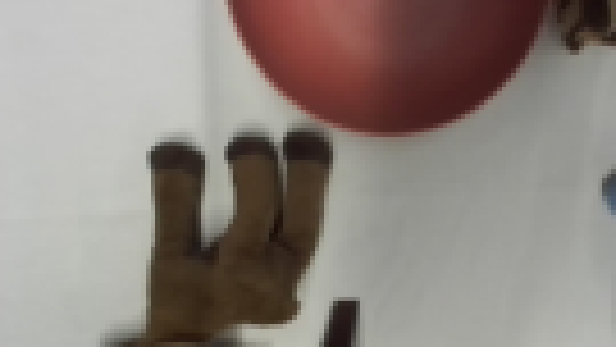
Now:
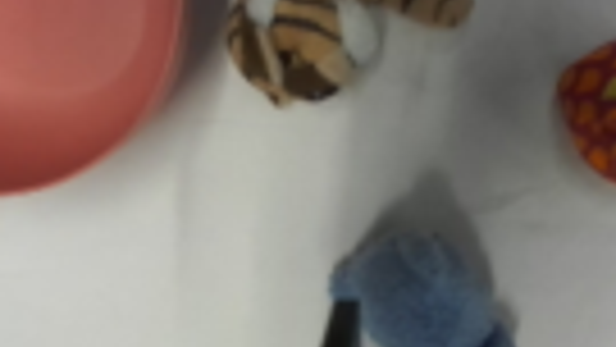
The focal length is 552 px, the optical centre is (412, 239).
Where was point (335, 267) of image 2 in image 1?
[605, 177]
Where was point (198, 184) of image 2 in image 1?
[500, 121]
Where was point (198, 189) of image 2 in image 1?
[500, 124]
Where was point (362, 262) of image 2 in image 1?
out of view
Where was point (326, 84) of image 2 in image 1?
out of view
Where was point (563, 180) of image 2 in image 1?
out of view
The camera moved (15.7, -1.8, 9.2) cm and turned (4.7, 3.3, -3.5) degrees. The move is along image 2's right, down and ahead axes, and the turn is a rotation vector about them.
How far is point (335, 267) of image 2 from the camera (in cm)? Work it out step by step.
Same point in image 1: (605, 177)
Lens distortion: small
Without the rotation = (605, 177) rotated by (-4.7, -3.3, 3.5) degrees = (571, 234)
Disparity in x = 571 − 335 = 236 px
Pixels from centre = 571 − 412 = 159 px
Depth = (focal length × move right − pixels from centre × move ahead) / disparity = (552 × 15.7 − 159 × 9.2) / 236 = (8666.4 − 1462.8) / 236 = 7203.6 / 236 = 30.5 cm
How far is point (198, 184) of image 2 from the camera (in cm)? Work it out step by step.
Same point in image 1: (500, 121)
Lens distortion: small
Without the rotation = (500, 121) rotated by (-4.7, -3.3, 3.5) degrees = (472, 173)
Disparity in x = 472 − 198 = 274 px
Pixels from centre = 472 − 412 = 60 px
Depth = (focal length × move right − pixels from centre × move ahead) / disparity = (552 × 15.7 − 60 × 9.2) / 274 = (8666.4 − 552) / 274 = 8114.4 / 274 = 29.6 cm
